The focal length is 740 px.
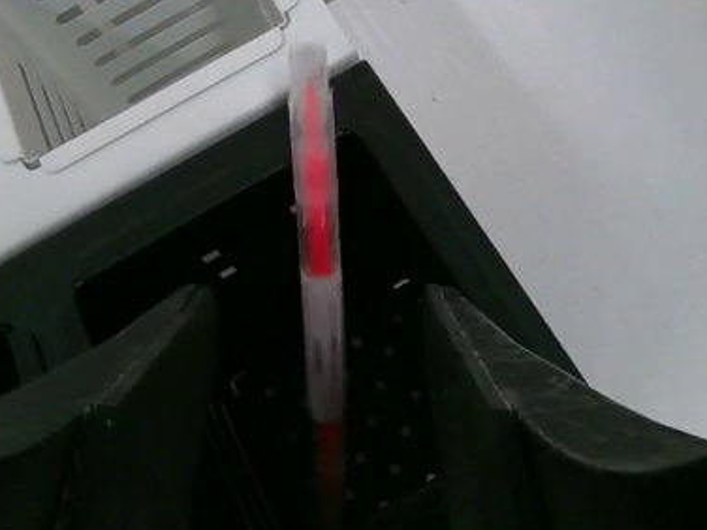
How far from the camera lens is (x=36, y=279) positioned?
170 mm

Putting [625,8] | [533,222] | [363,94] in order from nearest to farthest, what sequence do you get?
1. [363,94]
2. [533,222]
3. [625,8]

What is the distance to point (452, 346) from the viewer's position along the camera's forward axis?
4.40 inches

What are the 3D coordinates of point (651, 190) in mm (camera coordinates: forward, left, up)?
(282, -115, 29)

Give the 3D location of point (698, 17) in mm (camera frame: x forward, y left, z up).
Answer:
(303, -146, 104)

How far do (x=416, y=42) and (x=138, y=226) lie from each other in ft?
0.641

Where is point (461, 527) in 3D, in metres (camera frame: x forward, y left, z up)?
(0.106, -0.015, -0.037)

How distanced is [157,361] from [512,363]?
0.049 m

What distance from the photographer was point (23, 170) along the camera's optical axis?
0.594 ft

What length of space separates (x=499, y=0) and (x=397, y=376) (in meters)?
0.178

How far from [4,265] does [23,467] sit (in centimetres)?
12.3

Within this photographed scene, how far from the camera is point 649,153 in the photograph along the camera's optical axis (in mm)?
287

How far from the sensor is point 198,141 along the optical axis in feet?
0.574

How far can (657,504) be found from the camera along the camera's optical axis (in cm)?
4.6

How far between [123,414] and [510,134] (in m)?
0.241

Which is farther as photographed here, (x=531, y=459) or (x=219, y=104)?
(x=219, y=104)

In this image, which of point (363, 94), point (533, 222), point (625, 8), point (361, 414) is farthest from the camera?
point (625, 8)

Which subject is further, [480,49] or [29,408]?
[480,49]

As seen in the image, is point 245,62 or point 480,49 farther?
point 480,49

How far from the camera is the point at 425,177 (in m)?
0.159

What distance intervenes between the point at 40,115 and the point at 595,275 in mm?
198

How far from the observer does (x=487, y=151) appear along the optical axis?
0.300 meters

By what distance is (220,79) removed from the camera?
0.587 feet
